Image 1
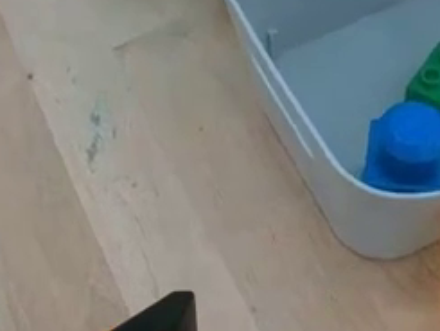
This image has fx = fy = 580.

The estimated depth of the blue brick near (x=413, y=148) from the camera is 20.4 cm.
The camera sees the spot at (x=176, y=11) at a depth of 33.5 cm.
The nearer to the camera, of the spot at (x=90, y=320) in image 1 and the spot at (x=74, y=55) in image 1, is the spot at (x=90, y=320) in image 1.
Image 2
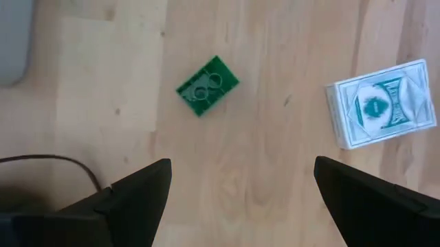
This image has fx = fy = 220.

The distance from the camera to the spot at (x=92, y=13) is 20.3 cm.
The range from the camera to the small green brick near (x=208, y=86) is 19.3 cm.
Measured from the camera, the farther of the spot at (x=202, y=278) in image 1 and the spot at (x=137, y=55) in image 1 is the spot at (x=137, y=55) in image 1.
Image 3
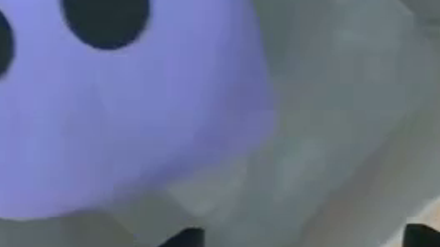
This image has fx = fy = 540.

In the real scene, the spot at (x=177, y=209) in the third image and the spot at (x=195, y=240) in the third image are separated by 10.1 cm, point to point.
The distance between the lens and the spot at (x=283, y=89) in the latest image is 18.4 cm.
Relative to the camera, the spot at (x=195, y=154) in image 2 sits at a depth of 21.9 cm.
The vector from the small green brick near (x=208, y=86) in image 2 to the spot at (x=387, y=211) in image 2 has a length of 15.4 cm.
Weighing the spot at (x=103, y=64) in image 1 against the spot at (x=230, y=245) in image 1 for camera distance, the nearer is the spot at (x=230, y=245) in image 1.
